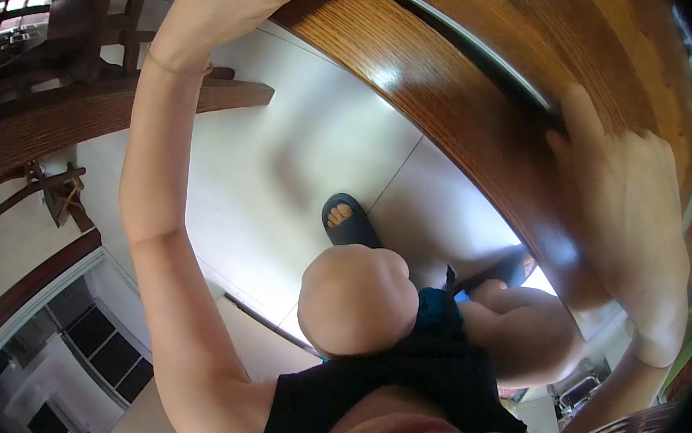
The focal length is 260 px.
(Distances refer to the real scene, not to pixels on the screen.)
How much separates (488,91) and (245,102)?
0.596 metres

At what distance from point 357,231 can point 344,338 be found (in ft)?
1.441

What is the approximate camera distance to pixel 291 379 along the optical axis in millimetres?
238

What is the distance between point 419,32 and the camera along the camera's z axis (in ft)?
0.374

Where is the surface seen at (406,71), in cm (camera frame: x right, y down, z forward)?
(3.5, -8.0, 12.5)

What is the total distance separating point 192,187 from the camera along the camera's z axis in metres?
0.704

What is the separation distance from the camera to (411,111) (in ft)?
0.438

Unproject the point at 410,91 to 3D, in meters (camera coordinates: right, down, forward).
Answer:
(0.037, -0.069, 0.129)

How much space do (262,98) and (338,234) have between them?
39.4cm

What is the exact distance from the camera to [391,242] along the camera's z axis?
663 millimetres

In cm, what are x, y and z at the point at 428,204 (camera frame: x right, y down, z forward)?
(20.4, -2.9, 61.9)

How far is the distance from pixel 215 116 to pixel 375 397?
0.702 metres

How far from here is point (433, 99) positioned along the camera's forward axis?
0.128 m

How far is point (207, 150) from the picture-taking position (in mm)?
646

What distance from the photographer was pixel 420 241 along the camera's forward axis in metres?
0.651

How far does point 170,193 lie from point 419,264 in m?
0.612

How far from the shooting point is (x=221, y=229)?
0.754 meters
